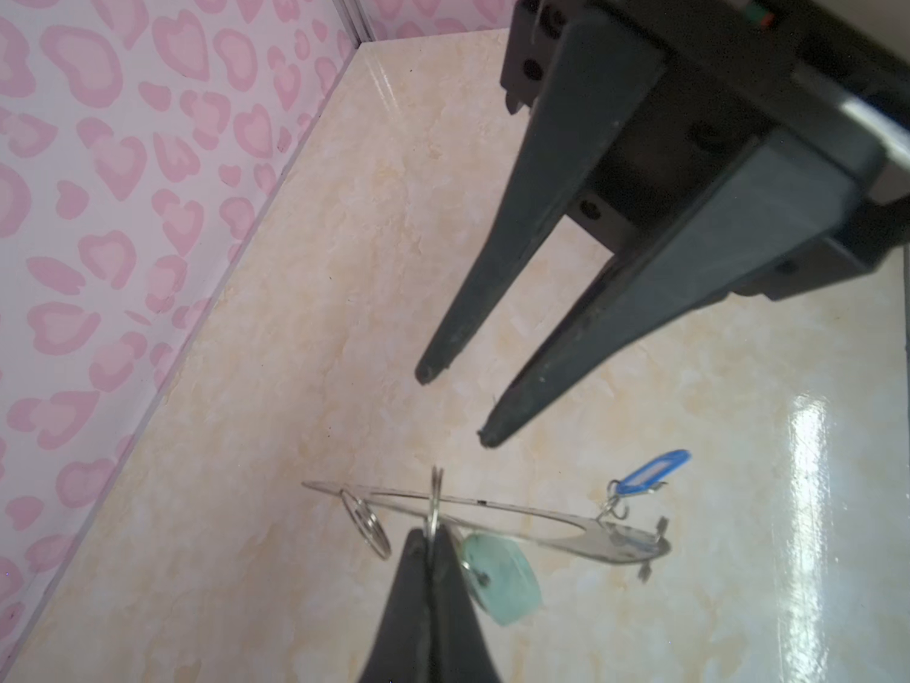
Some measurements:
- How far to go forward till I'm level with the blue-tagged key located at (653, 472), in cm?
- That'd be 17 cm.
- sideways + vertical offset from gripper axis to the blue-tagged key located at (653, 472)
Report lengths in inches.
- It's 7 in to the right and 6 in down in the gripper's frame.
